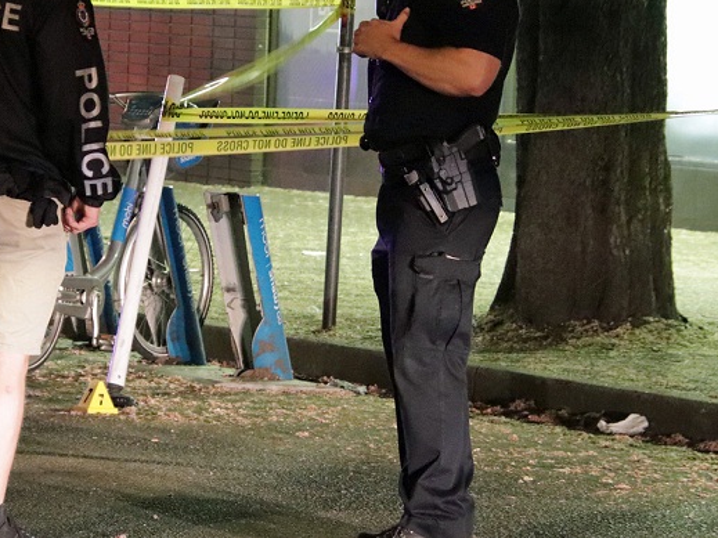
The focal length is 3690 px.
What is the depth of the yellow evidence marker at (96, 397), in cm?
1406.2
